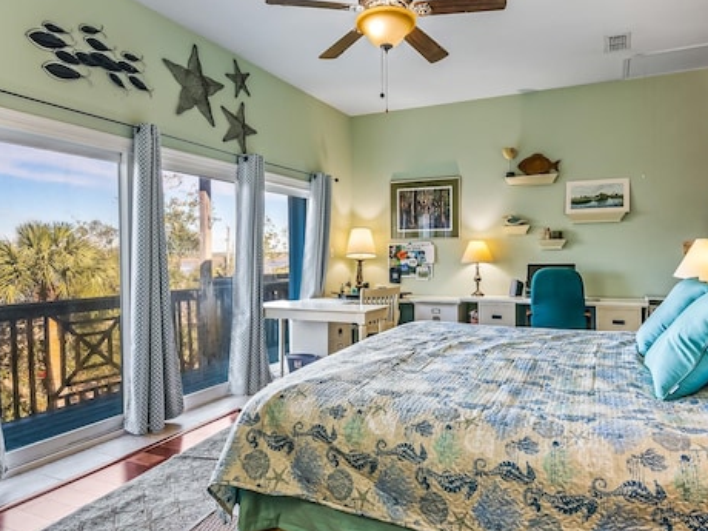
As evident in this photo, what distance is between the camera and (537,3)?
3.03 metres

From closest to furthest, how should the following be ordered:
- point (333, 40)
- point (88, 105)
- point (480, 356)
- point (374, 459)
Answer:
point (374, 459), point (480, 356), point (88, 105), point (333, 40)

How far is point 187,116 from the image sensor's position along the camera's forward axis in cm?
358

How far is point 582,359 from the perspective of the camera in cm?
211

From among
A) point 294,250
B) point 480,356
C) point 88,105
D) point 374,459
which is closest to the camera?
point 374,459

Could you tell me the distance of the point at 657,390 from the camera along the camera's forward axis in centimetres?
158

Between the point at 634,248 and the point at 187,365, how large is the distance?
4043mm

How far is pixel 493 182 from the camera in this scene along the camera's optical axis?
4924mm

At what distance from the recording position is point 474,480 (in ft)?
4.39

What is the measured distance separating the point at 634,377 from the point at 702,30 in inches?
116

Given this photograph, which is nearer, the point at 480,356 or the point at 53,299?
the point at 480,356

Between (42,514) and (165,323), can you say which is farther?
(165,323)

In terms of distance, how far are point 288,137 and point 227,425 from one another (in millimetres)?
2625

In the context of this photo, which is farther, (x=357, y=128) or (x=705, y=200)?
(x=357, y=128)

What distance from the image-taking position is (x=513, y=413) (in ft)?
4.80

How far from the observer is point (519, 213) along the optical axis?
15.8 ft

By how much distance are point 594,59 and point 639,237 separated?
164cm

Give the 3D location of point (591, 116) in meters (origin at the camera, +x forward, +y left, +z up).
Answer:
(4.47, -2.26, 1.42)

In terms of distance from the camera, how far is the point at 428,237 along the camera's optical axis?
207 inches

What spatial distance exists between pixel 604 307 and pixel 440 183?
2041 mm

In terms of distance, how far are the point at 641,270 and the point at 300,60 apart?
3.55m

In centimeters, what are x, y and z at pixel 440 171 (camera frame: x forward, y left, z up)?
(518, -95, 101)

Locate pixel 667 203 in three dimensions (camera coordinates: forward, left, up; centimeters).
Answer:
(422, -282, 55)
